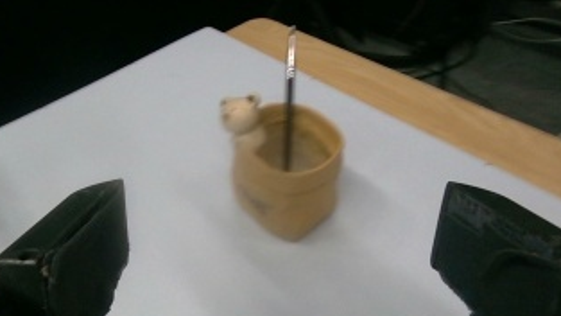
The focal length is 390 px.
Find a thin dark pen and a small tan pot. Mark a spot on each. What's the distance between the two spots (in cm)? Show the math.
Thin dark pen: at (291, 128), depth: about 29.5 cm
Small tan pot: at (287, 198), depth: about 26.2 cm
Difference across the image: about 5.2 cm
Depth difference = 29.5 - 26.2 = 3.3 cm
Total distance = sqrt(difference across the image^2 + depth difference^2) = sqrt(5.2^2 + 3.3^2) = 6.2 cm
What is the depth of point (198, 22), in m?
1.303
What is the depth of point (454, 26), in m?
1.452
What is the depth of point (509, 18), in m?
1.670
